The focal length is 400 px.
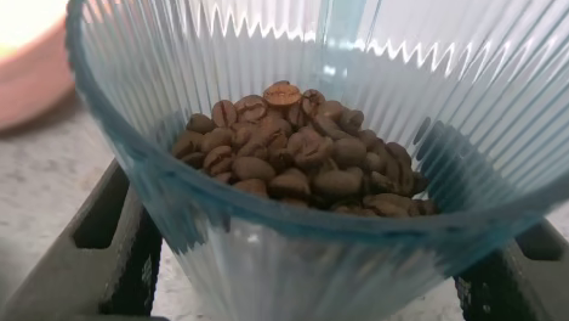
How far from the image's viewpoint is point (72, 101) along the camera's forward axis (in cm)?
23.5

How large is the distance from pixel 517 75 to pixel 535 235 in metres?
0.042

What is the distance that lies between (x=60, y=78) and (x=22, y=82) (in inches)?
0.86

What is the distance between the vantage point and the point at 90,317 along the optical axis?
0.208 feet

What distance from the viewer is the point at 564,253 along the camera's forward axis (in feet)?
0.272

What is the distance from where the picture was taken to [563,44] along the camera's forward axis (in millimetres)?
92

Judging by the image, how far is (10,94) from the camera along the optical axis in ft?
0.571

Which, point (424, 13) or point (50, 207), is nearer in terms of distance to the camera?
point (424, 13)

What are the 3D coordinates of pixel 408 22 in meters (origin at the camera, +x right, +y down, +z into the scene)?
(0.041, -0.046, 0.130)

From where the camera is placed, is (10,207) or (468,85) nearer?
(468,85)

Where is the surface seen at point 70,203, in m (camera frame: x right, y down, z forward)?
(-0.112, 0.023, 0.202)

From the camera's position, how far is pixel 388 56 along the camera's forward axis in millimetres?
140

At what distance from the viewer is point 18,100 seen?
0.596 ft

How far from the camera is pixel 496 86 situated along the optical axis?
109mm

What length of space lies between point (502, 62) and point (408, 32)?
3.4cm

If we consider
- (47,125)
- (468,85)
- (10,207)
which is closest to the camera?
(468,85)

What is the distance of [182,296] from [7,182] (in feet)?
0.376

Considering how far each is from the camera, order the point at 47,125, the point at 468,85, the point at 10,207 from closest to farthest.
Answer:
the point at 468,85 < the point at 10,207 < the point at 47,125

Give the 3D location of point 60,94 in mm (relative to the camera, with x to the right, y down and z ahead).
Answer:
(-122, -36, 207)

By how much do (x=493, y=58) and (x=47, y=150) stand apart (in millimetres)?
221

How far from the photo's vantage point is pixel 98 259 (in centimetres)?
7.5

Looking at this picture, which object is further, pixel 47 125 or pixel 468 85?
pixel 47 125

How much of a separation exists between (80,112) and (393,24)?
0.189 m
